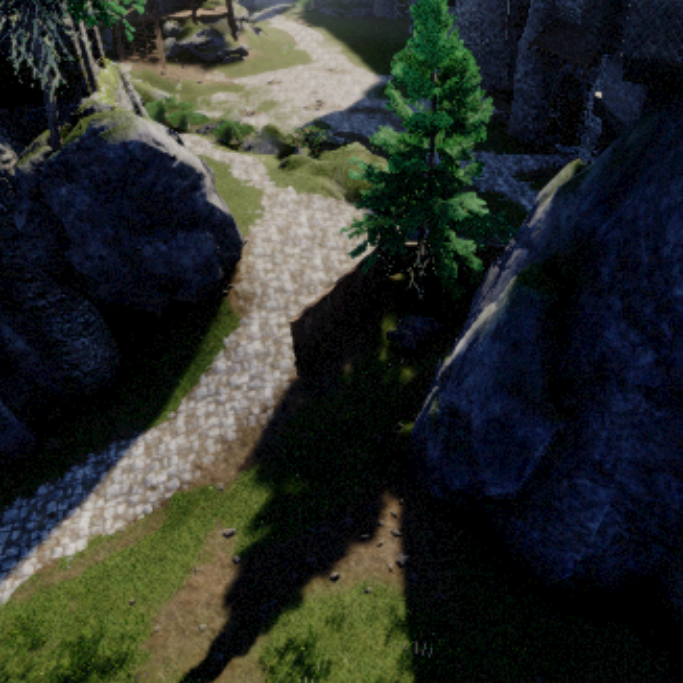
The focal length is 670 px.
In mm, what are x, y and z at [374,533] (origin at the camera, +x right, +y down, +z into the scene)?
(875, 4961, 17117)

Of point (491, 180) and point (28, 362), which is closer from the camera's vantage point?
point (28, 362)

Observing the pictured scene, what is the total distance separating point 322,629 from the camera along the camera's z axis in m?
14.9

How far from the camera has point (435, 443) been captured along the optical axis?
1754 cm

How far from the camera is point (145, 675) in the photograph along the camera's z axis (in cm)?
1458

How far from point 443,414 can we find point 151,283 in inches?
410

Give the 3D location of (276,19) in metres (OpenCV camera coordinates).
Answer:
(-7.09, -35.55, 74.84)

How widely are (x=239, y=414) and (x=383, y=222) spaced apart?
826 cm

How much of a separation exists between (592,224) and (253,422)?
36.0 feet

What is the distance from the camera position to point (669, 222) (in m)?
13.1

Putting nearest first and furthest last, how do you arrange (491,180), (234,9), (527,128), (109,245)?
(109,245)
(491,180)
(527,128)
(234,9)

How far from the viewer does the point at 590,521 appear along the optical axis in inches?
568

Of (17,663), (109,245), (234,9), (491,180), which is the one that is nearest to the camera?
(17,663)

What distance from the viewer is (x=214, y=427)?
20.2 meters

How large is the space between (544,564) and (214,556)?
26.7 feet

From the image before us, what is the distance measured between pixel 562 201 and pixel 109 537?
47.7 feet

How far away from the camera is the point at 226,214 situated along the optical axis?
22601mm

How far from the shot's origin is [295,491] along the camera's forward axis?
18605mm

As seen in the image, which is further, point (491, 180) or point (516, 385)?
point (491, 180)

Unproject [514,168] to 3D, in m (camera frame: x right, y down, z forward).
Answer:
(9.29, -9.23, 35.64)

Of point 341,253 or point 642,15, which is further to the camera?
point 341,253

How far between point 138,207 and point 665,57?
1412 centimetres

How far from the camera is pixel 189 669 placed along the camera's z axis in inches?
575
